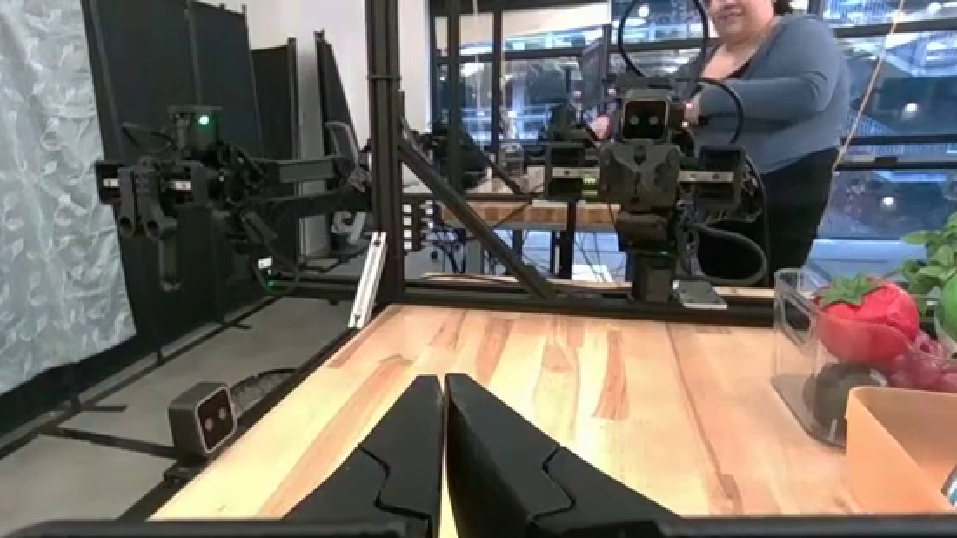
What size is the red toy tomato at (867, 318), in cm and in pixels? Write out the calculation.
Actual span ≈ 6.4 cm
Endpoints: (860, 362), (874, 278)
Span in the image = √((874 − 860)² + (362 − 278)²) = 85 px
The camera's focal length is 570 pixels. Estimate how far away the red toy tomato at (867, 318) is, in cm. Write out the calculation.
Depth = focal length × actual span ÷ span in the image = 570 × 6.4 ÷ 85 = 42.9 cm
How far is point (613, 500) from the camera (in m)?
0.061
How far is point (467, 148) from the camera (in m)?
2.483
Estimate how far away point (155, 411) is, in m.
2.363
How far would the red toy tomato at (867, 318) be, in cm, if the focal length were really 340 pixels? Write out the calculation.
Depth = focal length × actual span ÷ span in the image = 340 × 6.4 ÷ 85 = 25.6 cm
